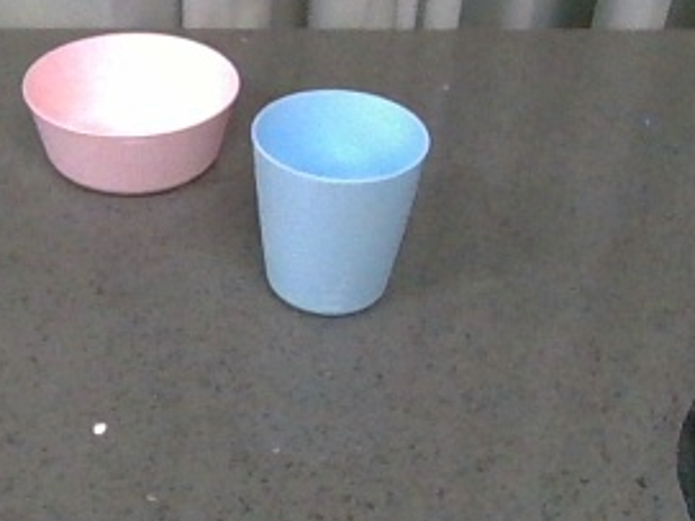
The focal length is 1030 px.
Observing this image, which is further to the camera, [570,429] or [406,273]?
[406,273]

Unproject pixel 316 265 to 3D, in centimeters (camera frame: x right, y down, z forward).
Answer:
(-1.4, 0.2, 45.4)

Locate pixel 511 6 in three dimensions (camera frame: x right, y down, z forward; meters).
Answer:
(0.117, -0.185, 0.761)

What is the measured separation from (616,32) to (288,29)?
0.762 ft

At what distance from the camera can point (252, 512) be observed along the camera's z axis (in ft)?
1.256

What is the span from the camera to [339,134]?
1.588 ft

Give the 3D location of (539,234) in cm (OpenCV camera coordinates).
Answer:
(9.6, -1.4, 54.6)

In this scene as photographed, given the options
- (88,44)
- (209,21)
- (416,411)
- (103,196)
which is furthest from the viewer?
(209,21)

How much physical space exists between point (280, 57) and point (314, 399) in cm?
32.0

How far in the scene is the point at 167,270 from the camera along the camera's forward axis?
49.1 cm

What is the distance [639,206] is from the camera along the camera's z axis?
574 millimetres

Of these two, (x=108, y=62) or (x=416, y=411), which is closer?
(x=416, y=411)

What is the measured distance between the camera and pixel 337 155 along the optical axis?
0.487m

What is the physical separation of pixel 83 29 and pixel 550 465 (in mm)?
457

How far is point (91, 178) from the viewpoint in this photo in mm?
531

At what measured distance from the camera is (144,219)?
0.523 m

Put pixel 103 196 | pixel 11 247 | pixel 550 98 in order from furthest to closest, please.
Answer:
pixel 550 98
pixel 103 196
pixel 11 247

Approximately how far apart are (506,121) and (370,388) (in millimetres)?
256

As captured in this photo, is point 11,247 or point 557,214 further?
point 557,214

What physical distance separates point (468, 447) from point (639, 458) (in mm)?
66

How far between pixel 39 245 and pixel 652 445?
0.290 m

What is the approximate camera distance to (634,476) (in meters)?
0.420

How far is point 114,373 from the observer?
0.431m
